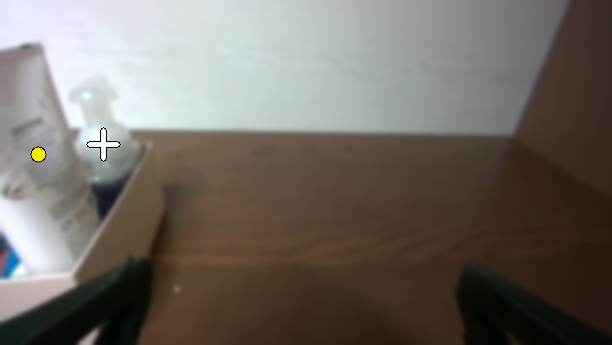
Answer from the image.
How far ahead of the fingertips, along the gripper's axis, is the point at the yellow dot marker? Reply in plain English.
Looks like 4 inches.
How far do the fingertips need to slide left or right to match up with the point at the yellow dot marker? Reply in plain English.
Just about 6 inches to the left.
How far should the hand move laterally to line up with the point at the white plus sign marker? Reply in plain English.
Close to 7 inches to the left.
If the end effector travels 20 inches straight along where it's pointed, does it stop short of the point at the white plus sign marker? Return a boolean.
false
